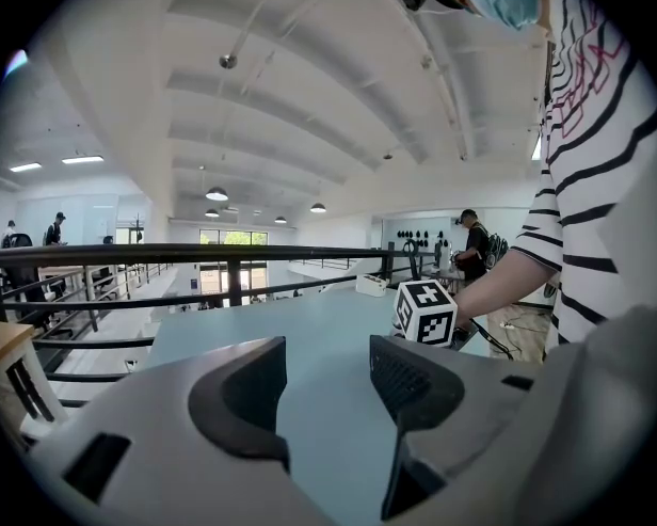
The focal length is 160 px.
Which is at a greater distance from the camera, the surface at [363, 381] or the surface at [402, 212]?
surface at [402, 212]
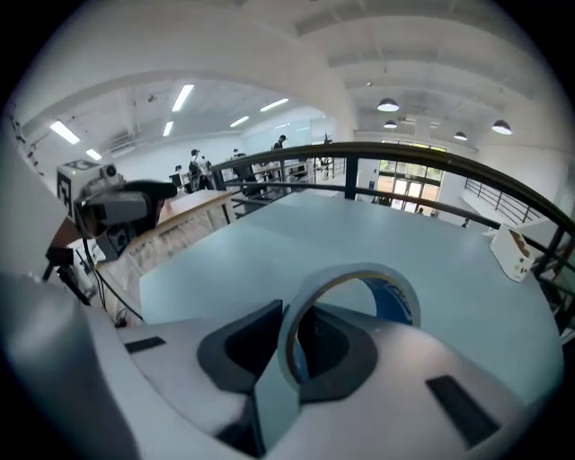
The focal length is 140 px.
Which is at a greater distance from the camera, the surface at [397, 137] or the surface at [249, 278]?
surface at [397, 137]
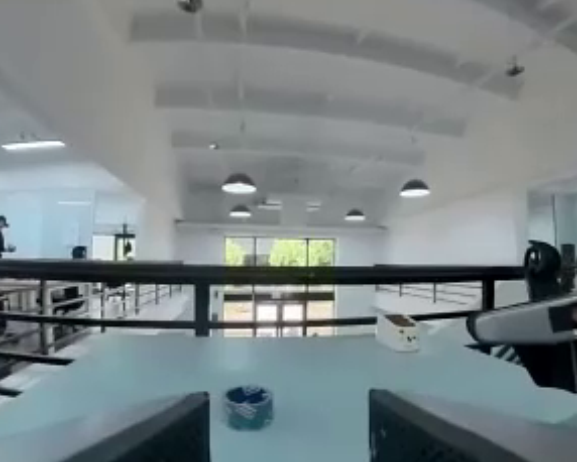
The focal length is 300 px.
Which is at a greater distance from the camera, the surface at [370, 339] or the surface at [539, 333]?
surface at [370, 339]
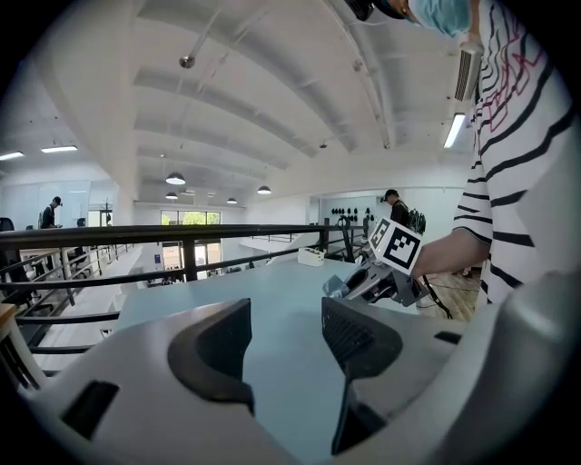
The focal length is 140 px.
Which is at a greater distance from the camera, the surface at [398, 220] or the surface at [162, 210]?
surface at [162, 210]
